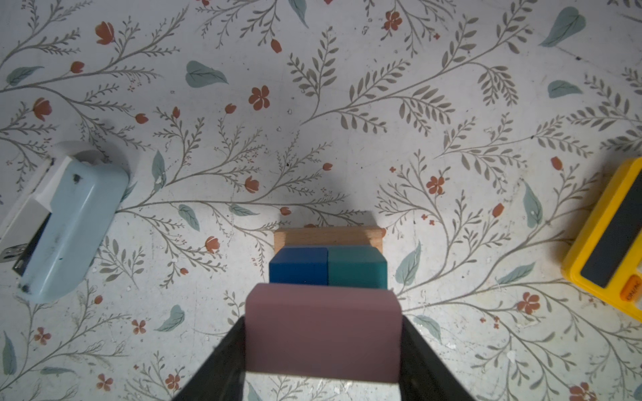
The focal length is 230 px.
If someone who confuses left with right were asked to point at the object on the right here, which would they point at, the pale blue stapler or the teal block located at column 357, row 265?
the pale blue stapler
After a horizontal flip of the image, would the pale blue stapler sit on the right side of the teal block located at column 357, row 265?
yes
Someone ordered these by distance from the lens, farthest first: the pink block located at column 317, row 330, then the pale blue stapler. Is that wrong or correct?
wrong
